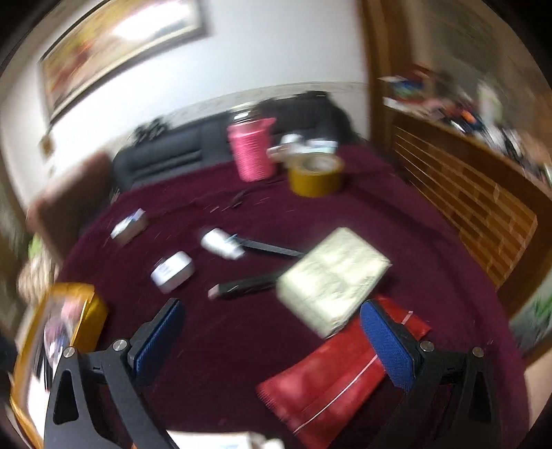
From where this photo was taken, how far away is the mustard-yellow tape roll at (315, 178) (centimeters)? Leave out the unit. 37.7
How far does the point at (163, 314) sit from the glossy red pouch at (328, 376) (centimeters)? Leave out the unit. 14.1
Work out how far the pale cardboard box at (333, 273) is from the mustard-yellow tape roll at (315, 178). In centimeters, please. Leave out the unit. 22.8
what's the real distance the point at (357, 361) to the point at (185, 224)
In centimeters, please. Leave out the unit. 38.0
